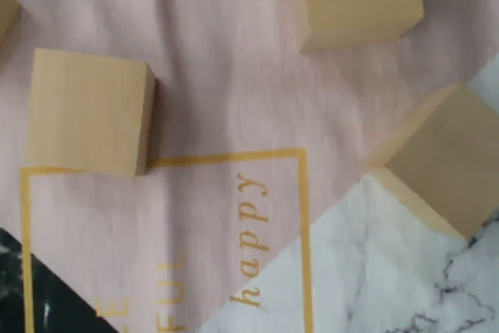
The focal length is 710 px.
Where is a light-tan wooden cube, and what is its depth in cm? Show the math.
Pixel: (93, 90)
Edge pixels: (30, 106), (150, 119)
Apparent size = sqrt((150 - 30)^2 + (119 - 106)^2) = 121 px
True size: about 6.2 cm
Depth = focal length * true size / apparent size = 710 * 6.2 / 121 = 36.4 cm
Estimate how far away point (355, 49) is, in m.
0.426
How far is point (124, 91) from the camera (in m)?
0.366
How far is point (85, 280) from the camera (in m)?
0.423
